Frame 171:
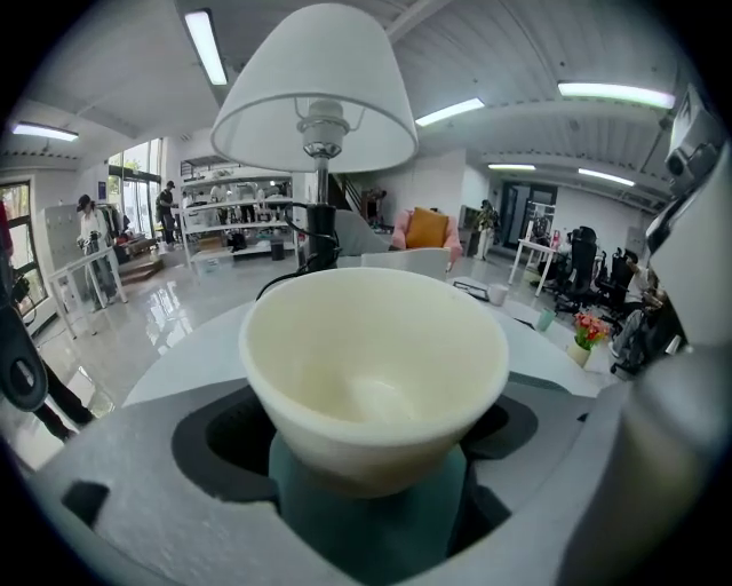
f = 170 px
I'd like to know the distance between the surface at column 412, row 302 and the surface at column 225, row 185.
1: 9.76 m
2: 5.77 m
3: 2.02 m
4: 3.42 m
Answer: 4
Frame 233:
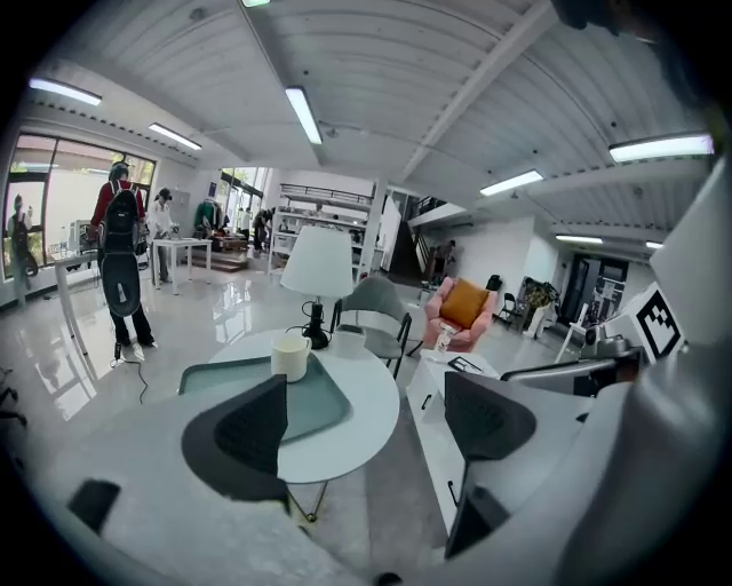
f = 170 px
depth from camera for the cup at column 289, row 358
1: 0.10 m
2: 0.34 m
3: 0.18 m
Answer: 2
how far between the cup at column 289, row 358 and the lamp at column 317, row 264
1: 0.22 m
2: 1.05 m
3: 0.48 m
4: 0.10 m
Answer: 1
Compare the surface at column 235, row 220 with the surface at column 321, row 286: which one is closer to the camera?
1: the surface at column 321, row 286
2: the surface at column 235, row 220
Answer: 1
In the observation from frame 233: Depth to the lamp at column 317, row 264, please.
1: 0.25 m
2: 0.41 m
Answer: 2
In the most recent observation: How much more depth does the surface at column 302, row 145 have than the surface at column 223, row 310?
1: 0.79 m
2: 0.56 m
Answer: 1
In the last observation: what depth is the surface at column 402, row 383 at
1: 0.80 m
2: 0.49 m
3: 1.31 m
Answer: 3
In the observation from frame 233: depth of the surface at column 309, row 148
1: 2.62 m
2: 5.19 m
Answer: 1
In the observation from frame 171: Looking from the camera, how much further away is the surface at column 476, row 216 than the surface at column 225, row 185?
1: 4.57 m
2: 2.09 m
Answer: 2
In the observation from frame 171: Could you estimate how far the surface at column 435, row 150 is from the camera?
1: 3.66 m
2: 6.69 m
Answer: 1
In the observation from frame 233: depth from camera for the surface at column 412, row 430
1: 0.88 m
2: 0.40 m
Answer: 1
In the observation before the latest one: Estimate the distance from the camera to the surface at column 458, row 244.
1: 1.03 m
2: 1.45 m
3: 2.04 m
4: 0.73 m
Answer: 2
